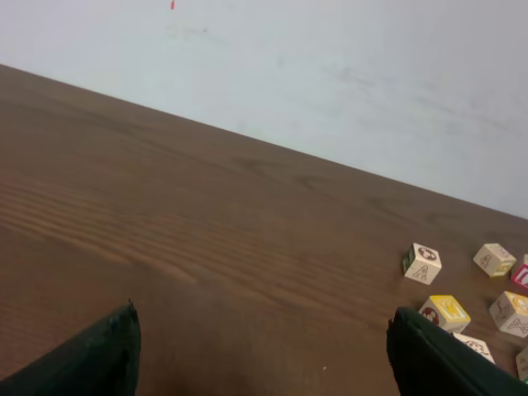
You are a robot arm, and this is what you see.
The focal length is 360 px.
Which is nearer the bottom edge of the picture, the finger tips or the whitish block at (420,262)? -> The finger tips.
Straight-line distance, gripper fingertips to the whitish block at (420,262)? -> Approximately 33.7 centimetres.
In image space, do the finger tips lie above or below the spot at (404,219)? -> Below.
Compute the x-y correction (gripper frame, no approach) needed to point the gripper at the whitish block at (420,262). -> 16.8 centimetres to the right; 15.9 centimetres down.
